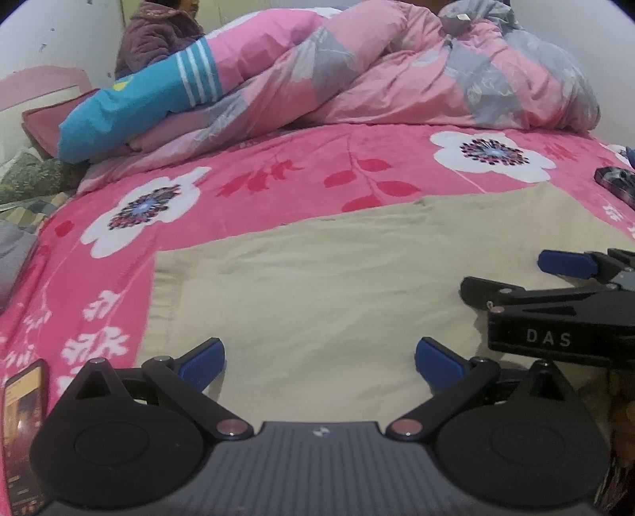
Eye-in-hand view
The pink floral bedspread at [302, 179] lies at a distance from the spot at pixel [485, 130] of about 43.6 centimeters.
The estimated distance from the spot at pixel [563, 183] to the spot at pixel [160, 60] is 105.5 centimeters.
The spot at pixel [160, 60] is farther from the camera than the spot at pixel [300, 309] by 46.6 centimeters.
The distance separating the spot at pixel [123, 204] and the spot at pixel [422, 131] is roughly 58.6 centimeters.
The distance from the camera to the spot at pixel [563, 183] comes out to 31.2 centimeters.
